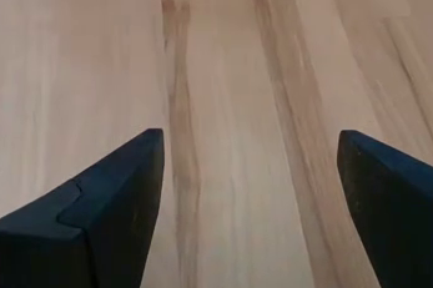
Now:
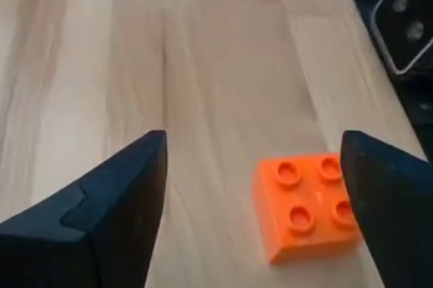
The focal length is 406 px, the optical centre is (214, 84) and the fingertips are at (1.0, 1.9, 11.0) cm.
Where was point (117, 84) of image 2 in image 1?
[377, 97]
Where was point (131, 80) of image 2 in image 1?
[388, 93]
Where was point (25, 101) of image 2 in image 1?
[305, 117]
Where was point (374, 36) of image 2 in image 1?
out of view
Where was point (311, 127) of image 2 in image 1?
out of view
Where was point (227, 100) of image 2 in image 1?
out of view
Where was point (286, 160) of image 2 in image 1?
out of view
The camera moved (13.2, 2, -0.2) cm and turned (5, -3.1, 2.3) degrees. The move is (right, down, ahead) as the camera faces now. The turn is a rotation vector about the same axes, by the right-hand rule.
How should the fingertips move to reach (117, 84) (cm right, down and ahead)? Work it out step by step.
Same point in image 1: (377, 97)
Lens distortion: small
Corrected for the turn = (377, 97) rotated by (-5, 3.1, -2.3) degrees = (405, 126)
Shift in x = 405 − 117 = 288 px
Pixels from centre = 405 − 214 = 191 px
Depth = (focal length × move right − pixels from centre × move ahead) / shift = (406 × 13.2 − 191 × (-0.2)) / 288 = (5359.2 − (-38.2)) / 288 = 5397.4 / 288 = 18.7 cm
Right of the camera = (x − centre x) × depth / focal length = (117 − 214) × 18.7 / 406 = -4.5 cm
Down from the camera = (y − centre y) × depth / focal length = (84 − 84) × 18.7 / 406 = 0.0 cm
From the fingertips = (right, down, depth) − fingertips = (-4.5, 0.0, 18.7) − (1.0, 1.9, 11.0) = (-5.5, -1.9, 7.7) cm
Would the fingertips close on that exact spot? no
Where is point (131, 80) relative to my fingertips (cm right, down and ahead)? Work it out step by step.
Same point in image 1: (388, 93)
Lens distortion: small
Corrected for the turn = (388, 93) rotated by (-5, 3.1, -2.3) degrees = (417, 122)
Shift in x = 417 − 131 = 286 px
Pixels from centre = 417 − 214 = 203 px
Depth = (focal length × move right − pixels from centre × move ahead) / shift = (406 × 13.2 − 203 × (-0.2)) / 286 = (5359.2 − (-40.6)) / 286 = 5399.8 / 286 = 18.9 cm
Right of the camera = (x − centre x) × depth / focal length = (131 − 214) × 18.9 / 406 = -3.9 cm
Down from the camera = (y − centre y) × depth / focal length = (80 − 84) × 18.9 / 406 = -0.2 cm
From the fingertips = (right, down, depth) − fingertips = (-3.9, -0.2, 18.9) − (1.0, 1.9, 11.0) = (-4.9, -2.1, 7.9) cm
Would the fingertips close on that exact spot? no
